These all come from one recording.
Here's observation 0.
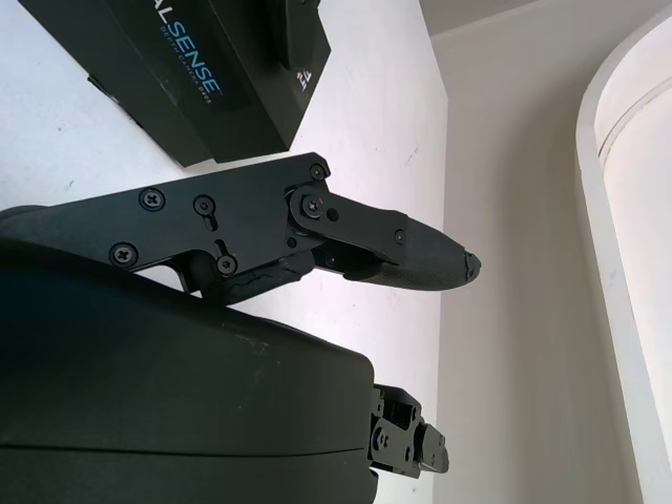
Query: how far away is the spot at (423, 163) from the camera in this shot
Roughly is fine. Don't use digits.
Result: Sixty-two centimetres.
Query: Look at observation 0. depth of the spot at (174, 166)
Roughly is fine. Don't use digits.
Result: Twenty centimetres.
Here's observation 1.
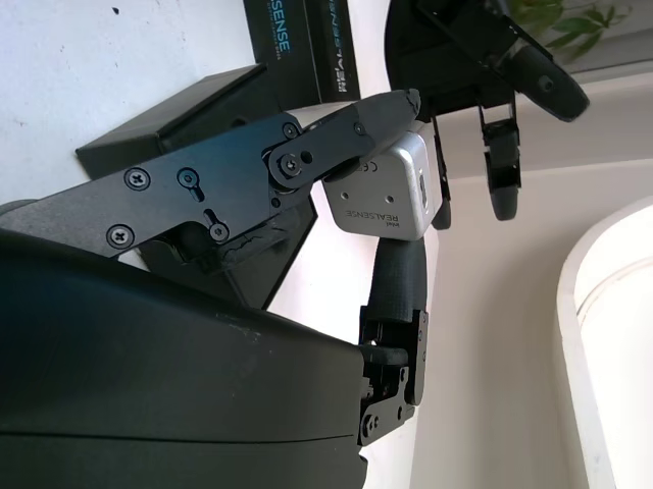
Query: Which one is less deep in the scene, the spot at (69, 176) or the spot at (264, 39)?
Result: The spot at (69, 176).
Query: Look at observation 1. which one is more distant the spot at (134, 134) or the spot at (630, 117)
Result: The spot at (630, 117).
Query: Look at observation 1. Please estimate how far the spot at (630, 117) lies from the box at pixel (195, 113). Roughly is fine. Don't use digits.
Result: One hundred two centimetres.
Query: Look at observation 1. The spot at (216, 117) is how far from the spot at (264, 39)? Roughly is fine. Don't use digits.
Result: Ten centimetres.
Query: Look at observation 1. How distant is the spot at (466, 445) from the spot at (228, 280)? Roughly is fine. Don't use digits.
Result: Fifty-six centimetres.
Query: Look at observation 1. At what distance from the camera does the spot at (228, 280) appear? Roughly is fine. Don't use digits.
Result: Fifteen centimetres.
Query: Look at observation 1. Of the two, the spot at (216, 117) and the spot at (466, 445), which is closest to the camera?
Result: The spot at (216, 117).
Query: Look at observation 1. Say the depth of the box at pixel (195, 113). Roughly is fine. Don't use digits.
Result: Fourteen centimetres.
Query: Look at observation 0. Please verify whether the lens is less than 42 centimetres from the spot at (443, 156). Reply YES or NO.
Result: NO.
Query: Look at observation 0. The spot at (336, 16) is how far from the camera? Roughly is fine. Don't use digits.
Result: Thirty-eight centimetres.
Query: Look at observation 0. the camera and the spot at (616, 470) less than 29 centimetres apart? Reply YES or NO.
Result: NO.
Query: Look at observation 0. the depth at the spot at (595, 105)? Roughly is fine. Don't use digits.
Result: Fifty-eight centimetres.
